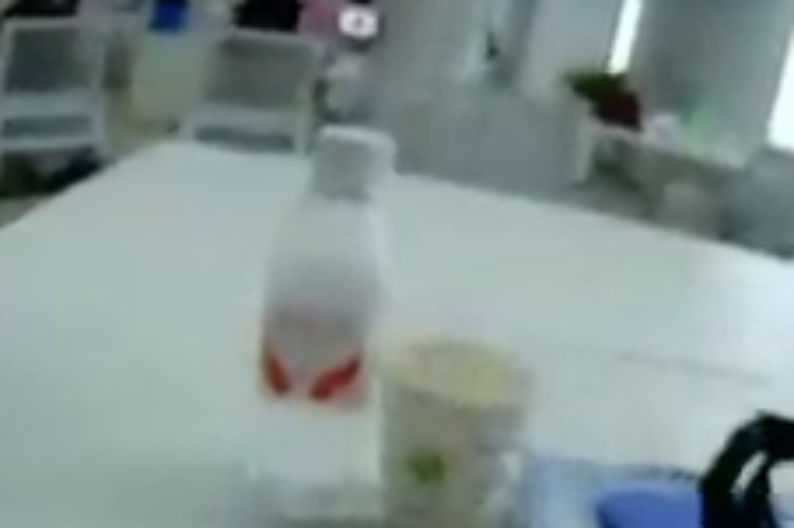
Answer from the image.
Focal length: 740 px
### How far away does the bottle seen at (316, 466) sit from the point where this was shot, in cm? Round it. Number only.
34

### For my lab report, what is the width of the bottle seen at (316, 466), in cm? Round it. Number only.
5

### Give the depth of the cup seen at (456, 396) relative to the camera. Measure in cm. Round it. Number only.
34

